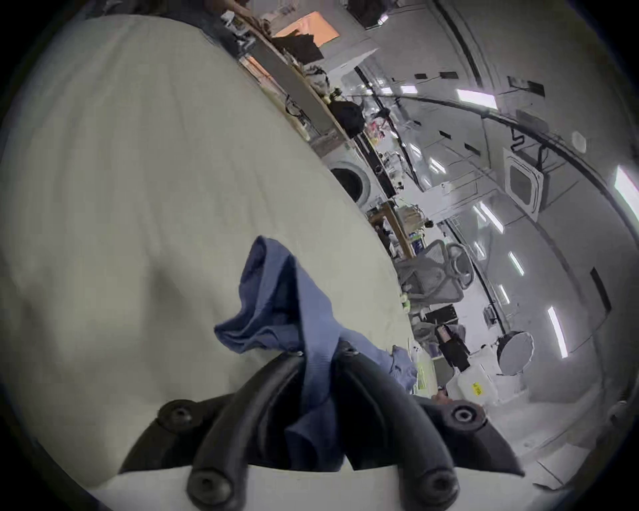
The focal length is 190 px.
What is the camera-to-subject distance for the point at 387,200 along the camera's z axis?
4.693 feet

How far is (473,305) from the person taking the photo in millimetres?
4979

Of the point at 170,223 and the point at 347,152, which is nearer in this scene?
the point at 170,223

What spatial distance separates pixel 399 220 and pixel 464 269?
0.747m

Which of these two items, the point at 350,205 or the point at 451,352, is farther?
the point at 350,205

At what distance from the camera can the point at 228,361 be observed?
0.140 m

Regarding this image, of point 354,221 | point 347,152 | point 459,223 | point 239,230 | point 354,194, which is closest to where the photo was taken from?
point 239,230

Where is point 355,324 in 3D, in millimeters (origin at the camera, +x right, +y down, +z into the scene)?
(80, 152, 399)

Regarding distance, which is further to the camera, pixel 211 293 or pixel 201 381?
pixel 211 293

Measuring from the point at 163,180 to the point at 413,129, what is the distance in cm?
934.9

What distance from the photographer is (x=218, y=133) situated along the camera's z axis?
238 mm

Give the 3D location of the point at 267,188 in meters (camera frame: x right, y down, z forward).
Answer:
(-0.091, -0.118, 0.308)

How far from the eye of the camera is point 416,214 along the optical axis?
1.601 metres

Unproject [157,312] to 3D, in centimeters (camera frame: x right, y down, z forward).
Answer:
(-12.3, 4.3, 10.5)

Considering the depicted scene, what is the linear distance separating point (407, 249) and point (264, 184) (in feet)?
5.688

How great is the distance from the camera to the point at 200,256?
0.521ft

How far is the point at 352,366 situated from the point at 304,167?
568 mm

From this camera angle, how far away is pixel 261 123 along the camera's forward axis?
0.401 meters

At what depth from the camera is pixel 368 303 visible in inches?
20.81

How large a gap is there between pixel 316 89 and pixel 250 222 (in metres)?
1.147

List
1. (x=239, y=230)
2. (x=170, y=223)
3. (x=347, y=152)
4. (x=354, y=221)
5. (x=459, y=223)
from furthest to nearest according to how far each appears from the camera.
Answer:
(x=459, y=223), (x=347, y=152), (x=354, y=221), (x=239, y=230), (x=170, y=223)

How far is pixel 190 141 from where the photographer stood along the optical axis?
0.182 meters

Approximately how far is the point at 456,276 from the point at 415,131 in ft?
27.435
